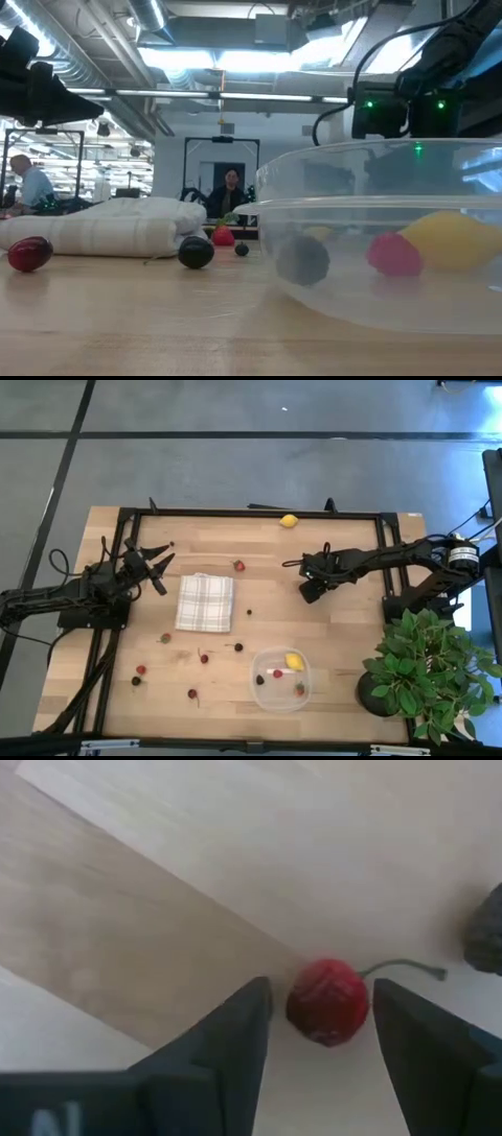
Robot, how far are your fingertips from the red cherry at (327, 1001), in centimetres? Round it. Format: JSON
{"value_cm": 1}

